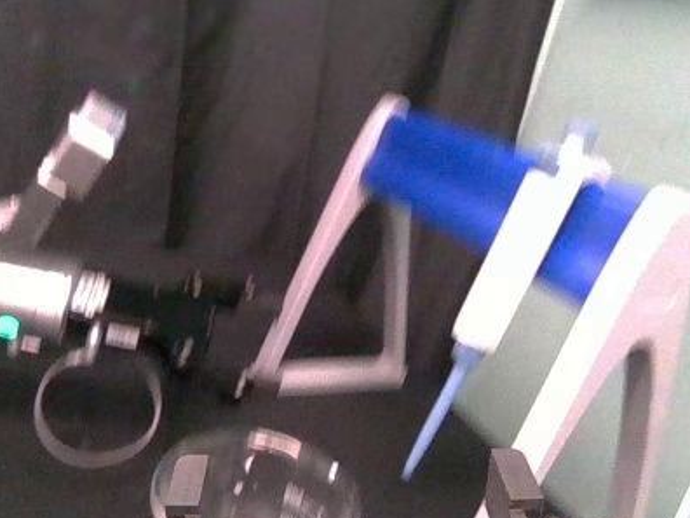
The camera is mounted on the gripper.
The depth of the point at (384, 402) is sixty-seven centimetres.
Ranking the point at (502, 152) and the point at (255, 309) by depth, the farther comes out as the point at (255, 309).
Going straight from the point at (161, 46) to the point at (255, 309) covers thirty-four centimetres.
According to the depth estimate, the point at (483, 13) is ninety-three centimetres from the camera.
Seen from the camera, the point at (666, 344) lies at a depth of forty centimetres.
